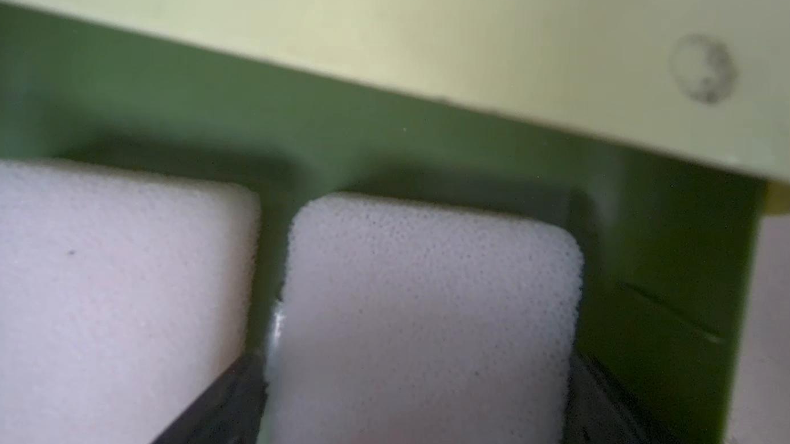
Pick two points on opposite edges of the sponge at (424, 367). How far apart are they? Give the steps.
Actual span ≈ 7.1 cm
Edge pixels: (270, 348), (567, 385)
Apparent span = √((567 - 270)² + (385 - 348)²) = 299 px
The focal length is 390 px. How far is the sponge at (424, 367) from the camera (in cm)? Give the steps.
Distance = focal length · actual span / apparent span = 390 · 7.1 / 299 = 9.3 cm
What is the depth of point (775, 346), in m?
0.274
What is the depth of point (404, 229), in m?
0.091
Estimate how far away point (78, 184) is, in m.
0.095
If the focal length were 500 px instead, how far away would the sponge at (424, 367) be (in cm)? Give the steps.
Distance = focal length · actual span / apparent span = 500 · 7.1 / 299 = 11.9 cm
